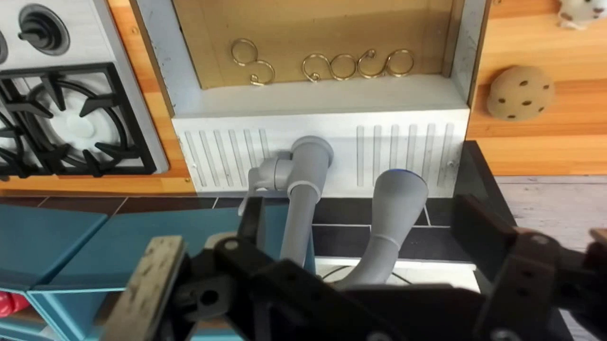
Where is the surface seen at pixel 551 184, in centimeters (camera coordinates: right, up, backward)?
(26.6, -1.4, -37.3)

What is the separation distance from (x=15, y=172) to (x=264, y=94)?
331 mm

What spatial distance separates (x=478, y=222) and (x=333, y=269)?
0.244 meters

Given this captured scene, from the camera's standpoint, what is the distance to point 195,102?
451 millimetres

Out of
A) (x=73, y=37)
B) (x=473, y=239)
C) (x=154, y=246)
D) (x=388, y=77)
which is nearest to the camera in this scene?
(x=154, y=246)

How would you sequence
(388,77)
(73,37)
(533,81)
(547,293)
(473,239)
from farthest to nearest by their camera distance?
1. (388,77)
2. (73,37)
3. (533,81)
4. (473,239)
5. (547,293)

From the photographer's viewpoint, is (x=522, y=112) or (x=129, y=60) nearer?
(x=522, y=112)

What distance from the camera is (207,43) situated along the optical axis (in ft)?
1.462

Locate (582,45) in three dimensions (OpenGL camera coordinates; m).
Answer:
(0.241, 0.109, -0.302)

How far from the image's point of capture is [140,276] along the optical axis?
97mm

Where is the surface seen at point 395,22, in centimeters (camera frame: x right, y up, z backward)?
(10.9, 17.7, -41.2)

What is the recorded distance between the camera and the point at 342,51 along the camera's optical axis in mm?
440

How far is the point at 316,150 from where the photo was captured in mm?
384

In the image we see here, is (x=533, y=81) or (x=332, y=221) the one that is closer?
(x=533, y=81)

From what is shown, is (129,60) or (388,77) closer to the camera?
(129,60)

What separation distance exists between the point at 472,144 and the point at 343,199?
0.158 meters

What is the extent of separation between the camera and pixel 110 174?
43.9 cm

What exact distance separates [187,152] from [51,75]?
0.515 ft

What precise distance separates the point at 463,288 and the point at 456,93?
0.339m

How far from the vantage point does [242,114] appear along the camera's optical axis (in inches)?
15.76

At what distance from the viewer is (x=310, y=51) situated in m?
0.445

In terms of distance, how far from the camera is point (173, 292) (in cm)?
9.3

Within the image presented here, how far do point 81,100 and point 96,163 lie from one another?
82 mm
